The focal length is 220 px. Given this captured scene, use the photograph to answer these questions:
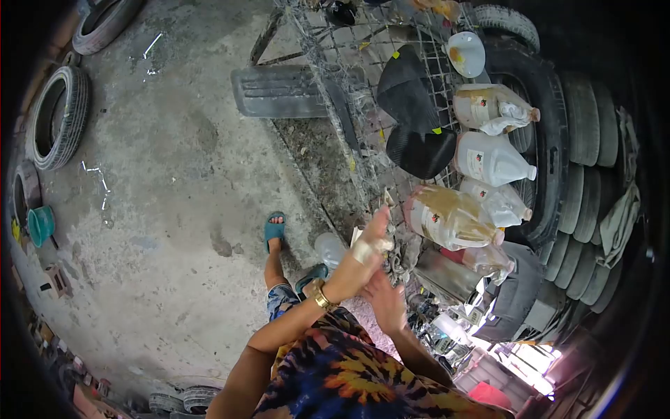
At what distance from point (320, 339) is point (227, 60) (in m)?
1.25

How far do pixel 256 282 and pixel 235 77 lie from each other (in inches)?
45.16

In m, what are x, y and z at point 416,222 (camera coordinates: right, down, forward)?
(0.227, 0.045, 0.557)

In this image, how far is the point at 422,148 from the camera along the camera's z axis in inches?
22.03

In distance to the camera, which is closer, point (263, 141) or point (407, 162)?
point (407, 162)

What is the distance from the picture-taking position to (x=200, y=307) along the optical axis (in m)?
1.09

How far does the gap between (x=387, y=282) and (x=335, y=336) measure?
158mm

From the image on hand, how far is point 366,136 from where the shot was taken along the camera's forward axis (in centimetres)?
49.6

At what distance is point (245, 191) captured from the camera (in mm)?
1094

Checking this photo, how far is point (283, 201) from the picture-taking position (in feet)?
3.92

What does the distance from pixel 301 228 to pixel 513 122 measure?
1.16 m

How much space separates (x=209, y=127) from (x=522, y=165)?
1298 millimetres

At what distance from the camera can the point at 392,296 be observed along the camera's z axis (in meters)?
0.36

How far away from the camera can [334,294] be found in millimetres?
330

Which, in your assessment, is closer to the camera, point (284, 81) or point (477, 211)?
point (477, 211)

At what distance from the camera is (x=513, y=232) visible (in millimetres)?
1246

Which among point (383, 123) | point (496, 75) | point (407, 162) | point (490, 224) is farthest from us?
point (496, 75)

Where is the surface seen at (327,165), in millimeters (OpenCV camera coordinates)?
(-37, -236, 1231)

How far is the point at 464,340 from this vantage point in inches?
28.07

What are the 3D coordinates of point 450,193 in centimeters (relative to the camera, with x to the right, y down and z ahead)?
(28.9, -3.3, 47.9)

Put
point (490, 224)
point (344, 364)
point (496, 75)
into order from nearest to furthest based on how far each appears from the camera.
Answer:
1. point (344, 364)
2. point (490, 224)
3. point (496, 75)

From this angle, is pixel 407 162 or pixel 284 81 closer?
pixel 407 162

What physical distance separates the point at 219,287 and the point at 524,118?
5.284ft
